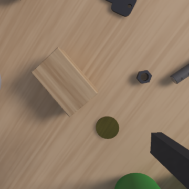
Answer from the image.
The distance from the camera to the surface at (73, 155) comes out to 23 cm.
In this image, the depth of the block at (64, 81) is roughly 18 cm.
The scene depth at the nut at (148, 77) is 21 cm.
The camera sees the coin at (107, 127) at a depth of 22 cm.
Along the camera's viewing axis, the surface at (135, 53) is 21 cm out.
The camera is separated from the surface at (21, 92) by 22 cm.
